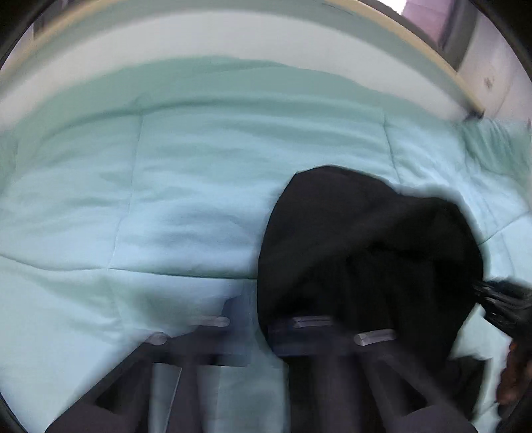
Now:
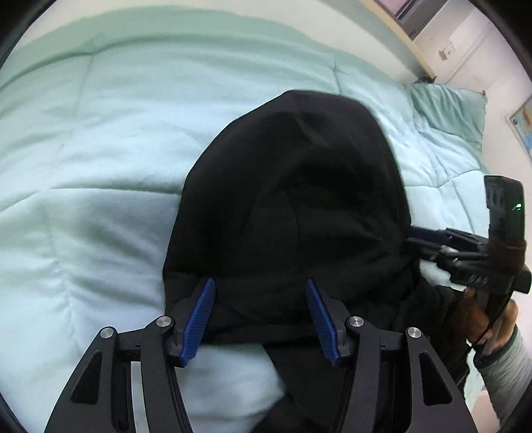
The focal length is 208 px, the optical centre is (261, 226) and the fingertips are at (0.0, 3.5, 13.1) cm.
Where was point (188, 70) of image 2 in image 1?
[235, 142]
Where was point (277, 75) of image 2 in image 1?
[325, 141]
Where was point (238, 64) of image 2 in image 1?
[284, 132]
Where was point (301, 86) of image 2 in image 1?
[349, 152]
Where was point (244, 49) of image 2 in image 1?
[291, 112]
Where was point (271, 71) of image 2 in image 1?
[319, 138]
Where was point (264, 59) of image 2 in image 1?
[313, 123]
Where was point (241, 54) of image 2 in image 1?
[288, 119]
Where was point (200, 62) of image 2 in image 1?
[246, 131]
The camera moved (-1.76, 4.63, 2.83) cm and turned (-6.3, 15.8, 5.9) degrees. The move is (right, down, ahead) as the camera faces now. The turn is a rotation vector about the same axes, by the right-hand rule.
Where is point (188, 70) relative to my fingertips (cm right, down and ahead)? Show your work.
Same point in image 1: (235, 142)
Lens distortion: too large to triangulate
Depth ≈ 14.6 cm
Right of the camera ≈ -6.9 cm
Down from the camera ≈ -14.7 cm
Offset = (right, down, depth) - fingertips = (-6.9, -14.7, 14.6) - (0.0, 3.5, 13.1) = (-6.9, -18.2, 1.5) cm
Would closing now pinch that exact spot? no
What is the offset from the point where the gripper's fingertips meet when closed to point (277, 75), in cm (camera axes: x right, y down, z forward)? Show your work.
Same point in image 1: (325, 141)
Lens distortion: too large to triangulate
Depth ≈ 19.6 cm
Right of the camera ≈ 1.9 cm
Down from the camera ≈ -17.8 cm
Offset = (right, down, depth) - fingertips = (1.9, -17.8, 19.6) - (0.0, 3.5, 13.1) = (1.9, -21.3, 6.5) cm
Would closing now pinch that exact spot? no
